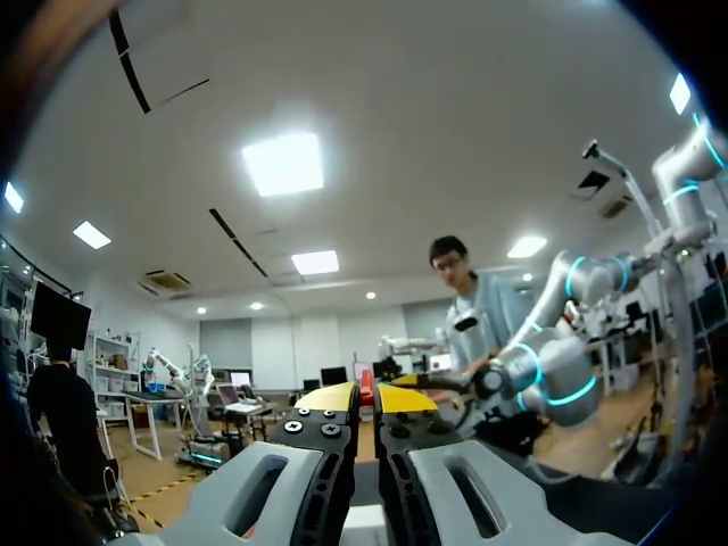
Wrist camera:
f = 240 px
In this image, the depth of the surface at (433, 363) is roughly 4.798 m.
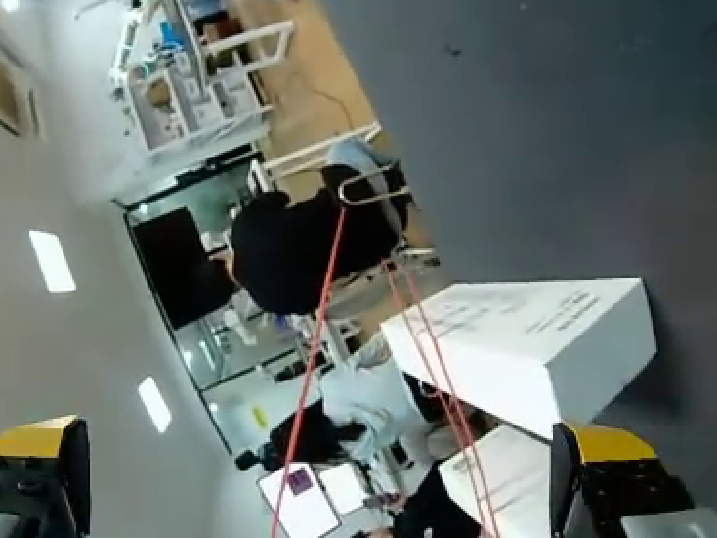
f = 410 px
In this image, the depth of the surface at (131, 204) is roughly 5.318 m.
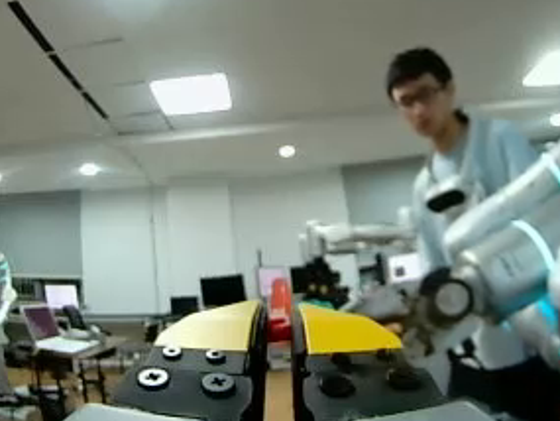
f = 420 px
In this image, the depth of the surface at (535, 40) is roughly 2.931 m.
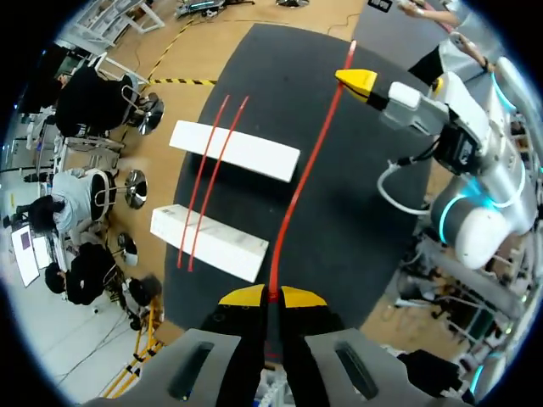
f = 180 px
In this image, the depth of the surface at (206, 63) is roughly 1.130 m.
